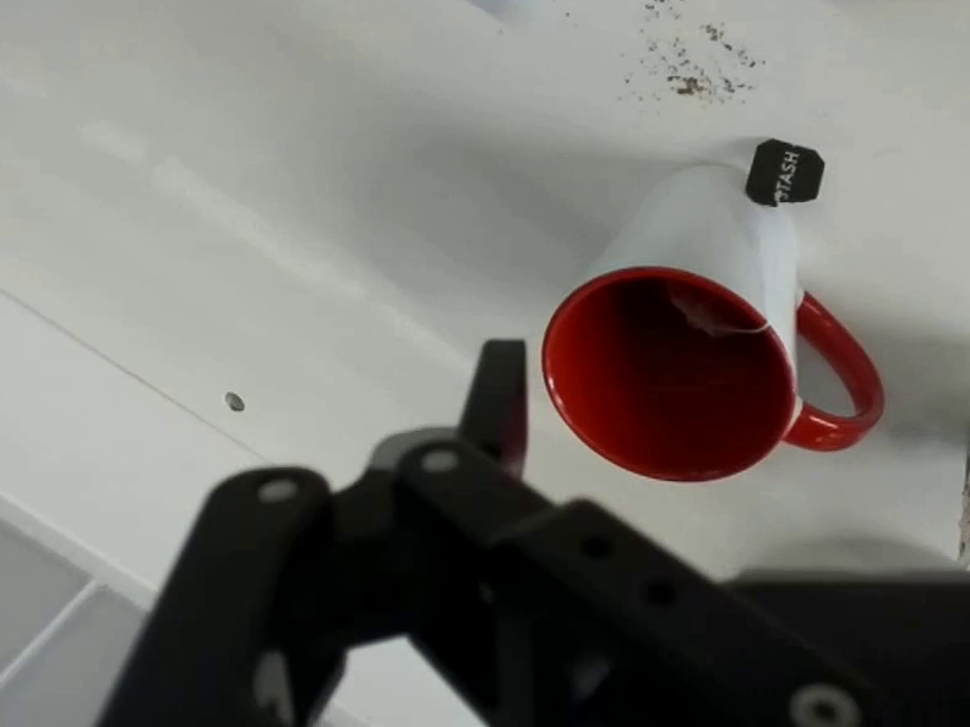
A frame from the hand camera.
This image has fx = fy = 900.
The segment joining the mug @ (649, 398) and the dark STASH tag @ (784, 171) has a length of 10.7 cm.
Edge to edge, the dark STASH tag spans 3.0 cm.
